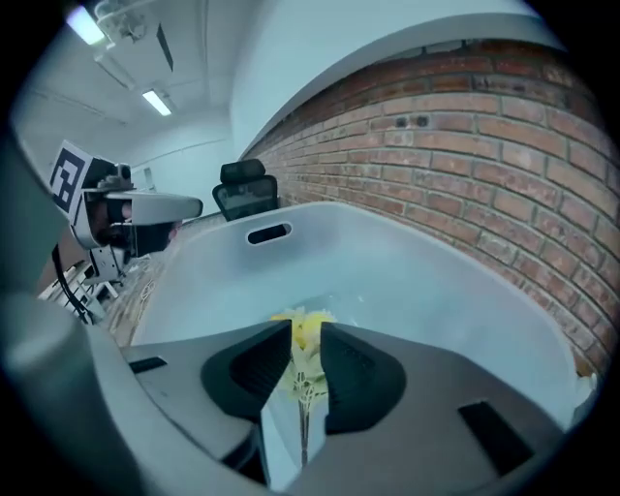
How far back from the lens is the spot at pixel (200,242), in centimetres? Approx. 17.8 cm
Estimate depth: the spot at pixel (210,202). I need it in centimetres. Approx. 335.2 cm
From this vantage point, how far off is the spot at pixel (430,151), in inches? Approx. 11.6 in
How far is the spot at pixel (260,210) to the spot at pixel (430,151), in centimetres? Approx. 110.6 cm
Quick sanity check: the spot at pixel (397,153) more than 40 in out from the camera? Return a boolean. False
